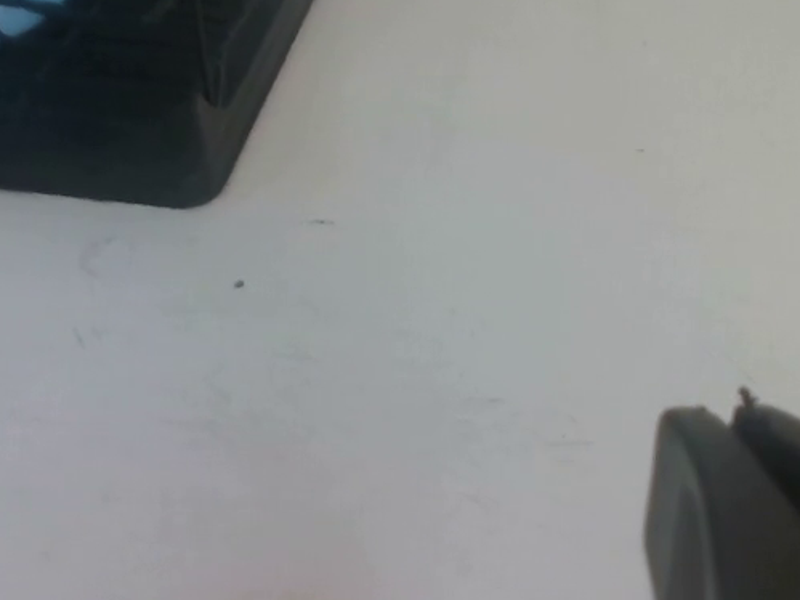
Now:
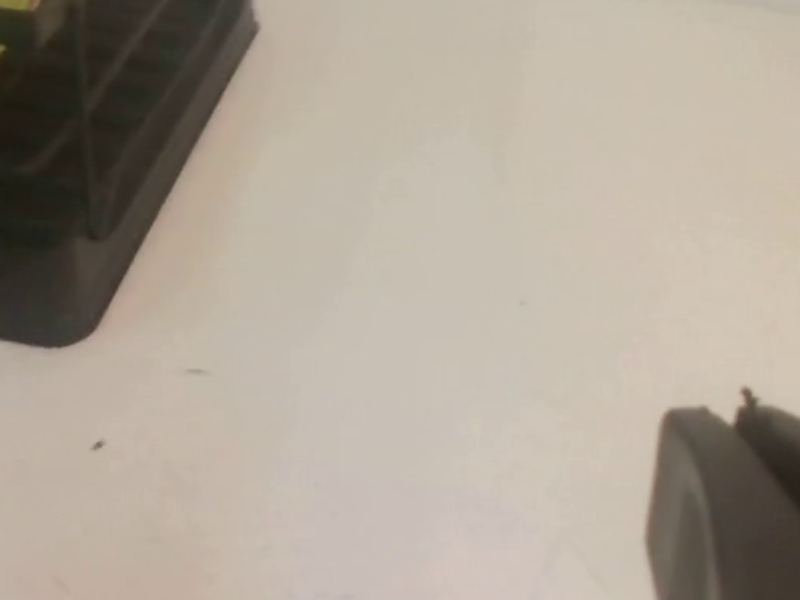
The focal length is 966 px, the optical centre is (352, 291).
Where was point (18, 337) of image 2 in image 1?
[151, 202]
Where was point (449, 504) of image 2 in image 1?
[576, 314]
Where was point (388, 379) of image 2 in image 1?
[504, 217]
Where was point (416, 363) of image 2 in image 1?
[530, 203]
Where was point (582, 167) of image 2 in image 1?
[681, 29]
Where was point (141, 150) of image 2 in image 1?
[249, 30]
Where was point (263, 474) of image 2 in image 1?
[393, 298]
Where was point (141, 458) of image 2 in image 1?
[277, 291]
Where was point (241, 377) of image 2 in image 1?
[362, 224]
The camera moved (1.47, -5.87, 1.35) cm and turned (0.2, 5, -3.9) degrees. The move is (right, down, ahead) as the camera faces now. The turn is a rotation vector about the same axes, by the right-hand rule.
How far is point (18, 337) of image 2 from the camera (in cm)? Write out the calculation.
Match in image 1: (151, 202)
Lens distortion: small
Corrected for the turn = (151, 202) rotated by (-0.2, -5, 3.9) degrees = (68, 187)
Disparity in y = 187 - 337 = -150 px
Pixels from centre = 187 - 291 = -104 px
Depth = (focal length * move down - pixels from centre * move ahead) / disparity = (966 * (-5.87) - (-104) * 1.35) / (-150) = (-5670.42 - (-140.4)) / (-150) = -5530.02 / (-150) = 36.9 cm
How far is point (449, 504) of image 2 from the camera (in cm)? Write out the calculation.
Match in image 1: (576, 314)
Lens distortion: small
Corrected for the turn = (576, 314) rotated by (-0.2, -5, 3.9) degrees = (487, 329)
Disparity in y = 329 - 504 = -175 px
Pixels from centre = 329 - 291 = 38 px
Depth = (focal length * move down - pixels from centre * move ahead) / disparity = (966 * (-5.87) - 38 * 1.35) / (-175) = (-5670.42 - 51.3) / (-175) = -5721.72 / (-175) = 32.7 cm
